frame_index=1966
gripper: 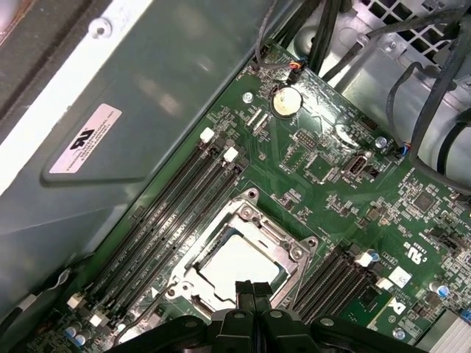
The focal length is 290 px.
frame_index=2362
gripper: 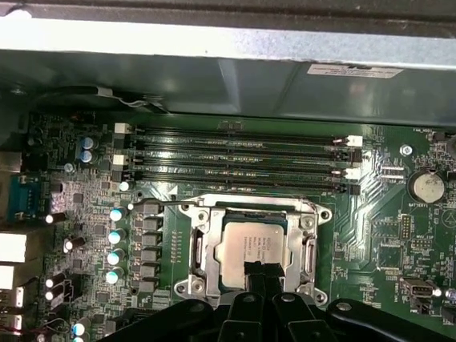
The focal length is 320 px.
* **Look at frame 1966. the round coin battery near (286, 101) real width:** 0.020 m
